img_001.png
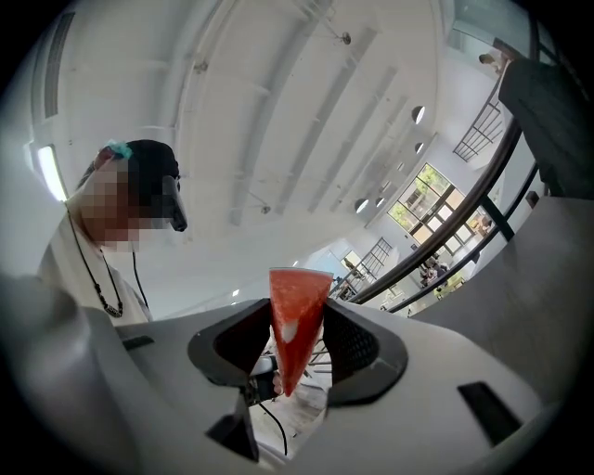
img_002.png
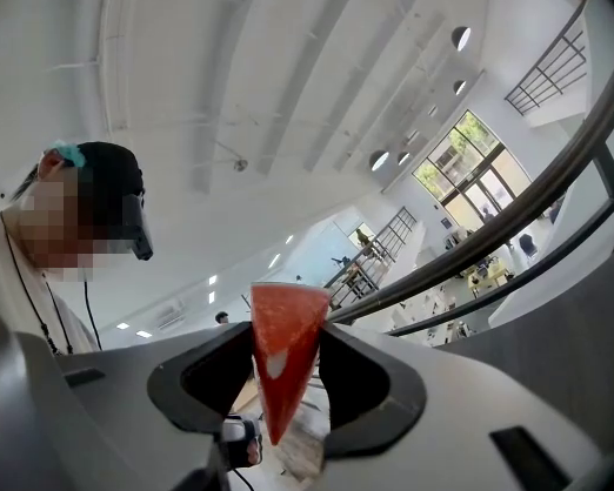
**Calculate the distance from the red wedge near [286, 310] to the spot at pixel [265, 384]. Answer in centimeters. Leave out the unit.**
4.1

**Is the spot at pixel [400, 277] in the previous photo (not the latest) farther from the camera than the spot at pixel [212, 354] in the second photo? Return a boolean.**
True

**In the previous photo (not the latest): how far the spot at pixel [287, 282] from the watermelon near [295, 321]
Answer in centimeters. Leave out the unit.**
2.8

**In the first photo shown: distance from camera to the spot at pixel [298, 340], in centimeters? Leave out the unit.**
7.3

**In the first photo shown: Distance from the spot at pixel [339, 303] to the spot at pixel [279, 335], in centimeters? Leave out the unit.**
4.2

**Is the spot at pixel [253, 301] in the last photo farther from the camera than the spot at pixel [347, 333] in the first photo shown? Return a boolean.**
True

